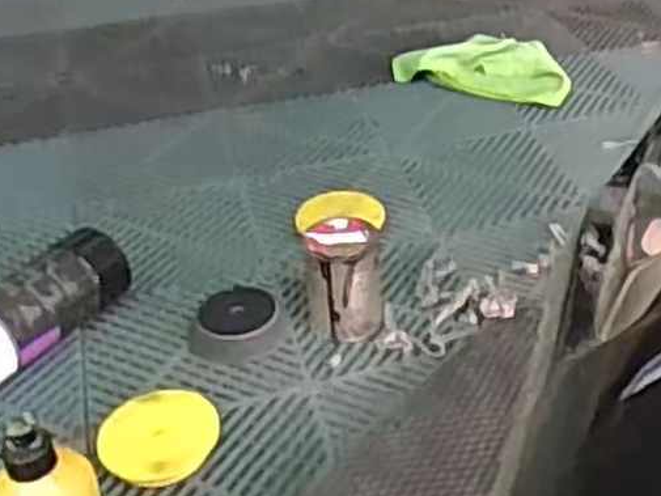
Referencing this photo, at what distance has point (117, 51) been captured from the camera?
1.623m

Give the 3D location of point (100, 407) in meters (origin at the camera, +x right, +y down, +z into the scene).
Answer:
(-0.209, 0.146, 0.956)

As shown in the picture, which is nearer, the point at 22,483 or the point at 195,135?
the point at 22,483

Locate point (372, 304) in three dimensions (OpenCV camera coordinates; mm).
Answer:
(42, 55, 969)

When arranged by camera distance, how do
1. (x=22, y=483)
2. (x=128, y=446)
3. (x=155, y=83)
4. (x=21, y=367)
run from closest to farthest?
(x=22, y=483) < (x=128, y=446) < (x=21, y=367) < (x=155, y=83)

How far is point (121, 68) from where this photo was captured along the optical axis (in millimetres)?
1562

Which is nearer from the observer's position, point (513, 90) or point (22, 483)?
point (22, 483)

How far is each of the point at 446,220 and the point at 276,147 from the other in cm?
27.8

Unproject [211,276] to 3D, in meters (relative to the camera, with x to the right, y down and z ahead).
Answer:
(-0.128, 0.031, 1.106)

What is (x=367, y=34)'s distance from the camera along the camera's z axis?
158.8cm

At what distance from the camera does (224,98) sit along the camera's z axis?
1.450 meters

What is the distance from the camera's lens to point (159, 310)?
3.468 ft

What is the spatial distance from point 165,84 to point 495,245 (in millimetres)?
631

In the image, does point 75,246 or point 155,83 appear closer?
point 75,246

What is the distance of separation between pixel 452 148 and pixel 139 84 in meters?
0.513

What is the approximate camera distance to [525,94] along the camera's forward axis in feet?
4.458

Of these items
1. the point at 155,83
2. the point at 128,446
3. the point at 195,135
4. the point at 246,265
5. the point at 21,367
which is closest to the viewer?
the point at 128,446

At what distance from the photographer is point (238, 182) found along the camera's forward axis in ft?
4.102

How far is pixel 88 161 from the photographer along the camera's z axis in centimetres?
132.5

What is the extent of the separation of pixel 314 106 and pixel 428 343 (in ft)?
1.728

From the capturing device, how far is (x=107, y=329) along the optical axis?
3.398 feet

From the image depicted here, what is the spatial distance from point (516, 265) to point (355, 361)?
0.223 m

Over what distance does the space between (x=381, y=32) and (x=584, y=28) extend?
1.093ft
